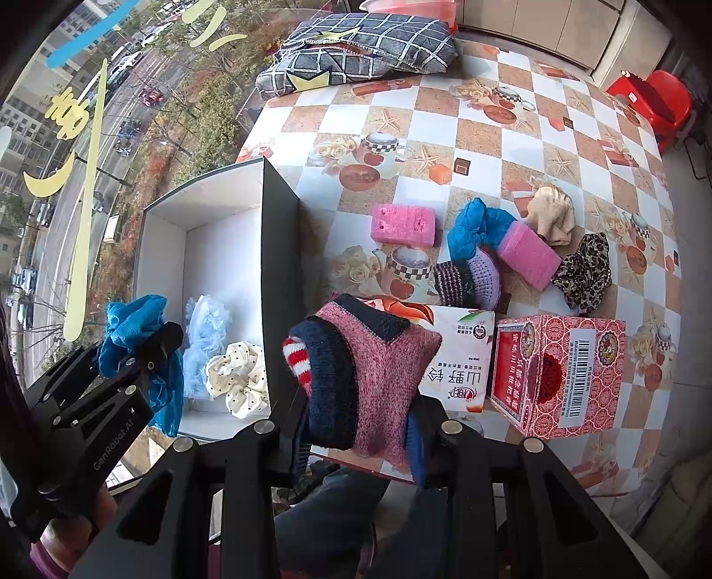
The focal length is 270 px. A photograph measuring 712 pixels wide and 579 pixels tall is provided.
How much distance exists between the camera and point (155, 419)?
14.0cm

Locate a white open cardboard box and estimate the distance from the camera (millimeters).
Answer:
(223, 232), 352 millimeters

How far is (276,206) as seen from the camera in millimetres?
265

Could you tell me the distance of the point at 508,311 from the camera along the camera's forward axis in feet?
0.902

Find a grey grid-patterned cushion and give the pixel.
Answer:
(356, 49)

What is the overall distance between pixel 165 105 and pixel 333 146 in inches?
67.51

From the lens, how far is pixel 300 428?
0.267ft

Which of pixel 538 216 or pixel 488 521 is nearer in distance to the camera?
pixel 488 521

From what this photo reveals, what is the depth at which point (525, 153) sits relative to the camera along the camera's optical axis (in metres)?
0.287

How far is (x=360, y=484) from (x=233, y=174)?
1.806 feet

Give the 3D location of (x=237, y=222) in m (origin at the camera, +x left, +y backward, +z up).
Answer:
(0.171, -0.349, 0.116)

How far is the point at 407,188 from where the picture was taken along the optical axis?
0.313 m

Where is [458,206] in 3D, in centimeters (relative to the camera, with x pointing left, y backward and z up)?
(-11.9, -29.9, 11.7)

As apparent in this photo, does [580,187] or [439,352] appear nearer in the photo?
[439,352]

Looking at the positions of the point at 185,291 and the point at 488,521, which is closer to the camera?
the point at 488,521

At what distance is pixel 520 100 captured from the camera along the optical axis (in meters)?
0.293

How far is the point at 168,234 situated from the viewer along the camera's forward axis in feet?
1.065

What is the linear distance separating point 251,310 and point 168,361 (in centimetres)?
18.4

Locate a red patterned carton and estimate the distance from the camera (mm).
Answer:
(565, 370), 127 mm

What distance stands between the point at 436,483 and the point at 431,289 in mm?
246
